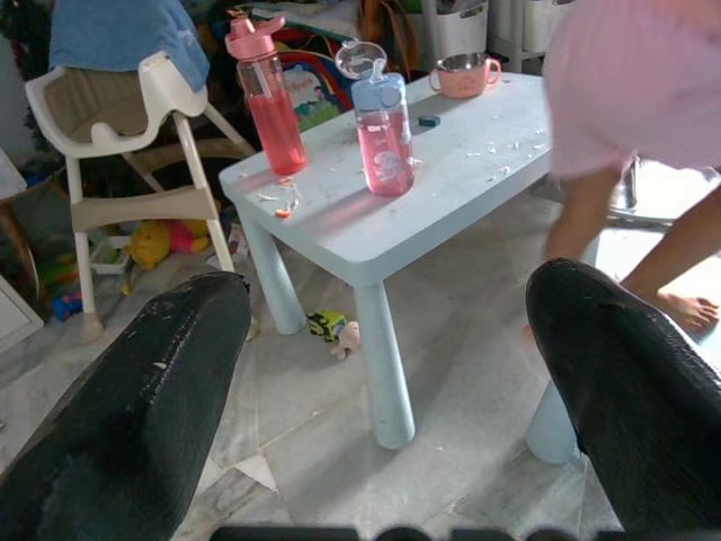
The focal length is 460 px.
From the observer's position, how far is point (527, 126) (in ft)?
2.835

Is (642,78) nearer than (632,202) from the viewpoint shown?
Yes

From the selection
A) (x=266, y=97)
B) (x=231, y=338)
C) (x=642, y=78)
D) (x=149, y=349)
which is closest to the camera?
(x=149, y=349)

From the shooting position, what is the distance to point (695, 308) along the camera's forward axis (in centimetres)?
100.2

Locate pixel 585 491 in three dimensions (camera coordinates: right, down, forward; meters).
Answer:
(0.372, 0.380, 0.774)

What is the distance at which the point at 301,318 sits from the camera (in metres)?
1.178

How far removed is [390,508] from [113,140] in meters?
1.028

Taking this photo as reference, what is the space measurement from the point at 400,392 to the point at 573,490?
0.335 metres

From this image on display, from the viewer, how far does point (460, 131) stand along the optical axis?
0.899 m

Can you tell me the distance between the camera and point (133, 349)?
0.064 m

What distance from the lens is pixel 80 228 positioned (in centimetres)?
125.4

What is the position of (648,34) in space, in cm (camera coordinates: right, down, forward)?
(34.5, -28.3, 56.0)

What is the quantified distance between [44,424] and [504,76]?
1.193m

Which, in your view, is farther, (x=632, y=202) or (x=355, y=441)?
(x=632, y=202)

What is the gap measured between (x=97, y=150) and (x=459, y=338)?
3.239 ft

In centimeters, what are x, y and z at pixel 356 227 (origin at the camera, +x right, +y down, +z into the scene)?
(-1.2, -6.0, 69.6)

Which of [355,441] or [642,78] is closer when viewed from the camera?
[642,78]

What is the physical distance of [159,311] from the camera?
7.3 cm

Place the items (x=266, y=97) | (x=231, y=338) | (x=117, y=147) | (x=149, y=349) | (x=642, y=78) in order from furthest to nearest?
1. (x=117, y=147)
2. (x=266, y=97)
3. (x=642, y=78)
4. (x=231, y=338)
5. (x=149, y=349)

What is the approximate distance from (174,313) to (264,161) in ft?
3.068

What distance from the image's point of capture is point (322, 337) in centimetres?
116.2

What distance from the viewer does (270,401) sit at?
1040mm

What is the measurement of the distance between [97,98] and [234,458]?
39.33 inches
